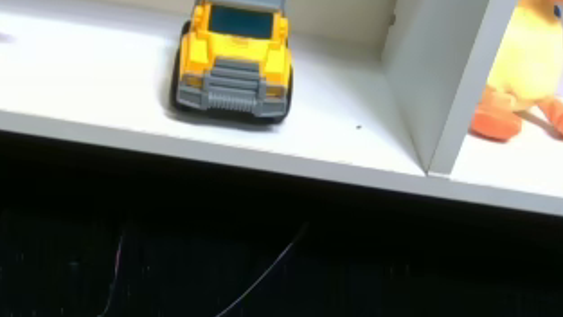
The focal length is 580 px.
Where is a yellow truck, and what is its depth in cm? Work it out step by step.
Location: (232, 78)
Endpoints: (184, 28), (287, 42)
Apparent size = sqrt((287 - 184)^2 + (42 - 28)^2) = 104 px
Actual size: about 5.7 cm
Distance = focal length * actual size / apparent size = 580 * 5.7 / 104 = 31.8 cm
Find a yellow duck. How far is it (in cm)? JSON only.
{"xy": [527, 69], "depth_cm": 36.8}
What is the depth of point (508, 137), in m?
0.355
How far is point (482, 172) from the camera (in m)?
0.322
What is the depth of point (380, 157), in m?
0.318
